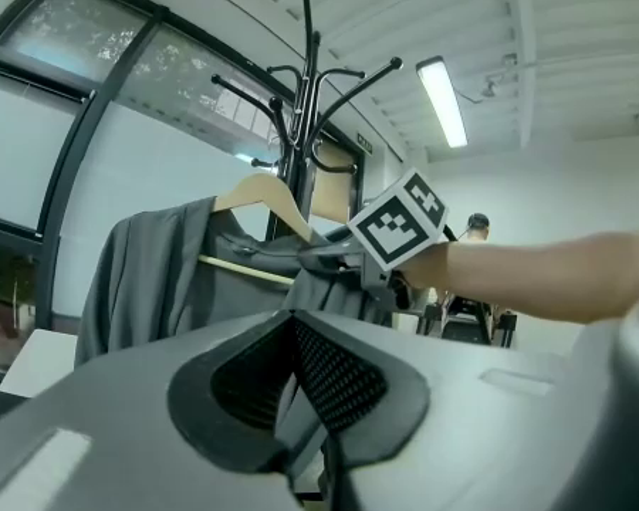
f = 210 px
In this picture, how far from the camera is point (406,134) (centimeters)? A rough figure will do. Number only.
239
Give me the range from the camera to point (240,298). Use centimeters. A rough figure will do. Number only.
30
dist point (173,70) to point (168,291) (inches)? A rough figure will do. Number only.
61
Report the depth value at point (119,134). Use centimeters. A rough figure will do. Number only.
75
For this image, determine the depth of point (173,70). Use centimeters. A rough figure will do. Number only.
86
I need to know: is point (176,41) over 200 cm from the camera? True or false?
False
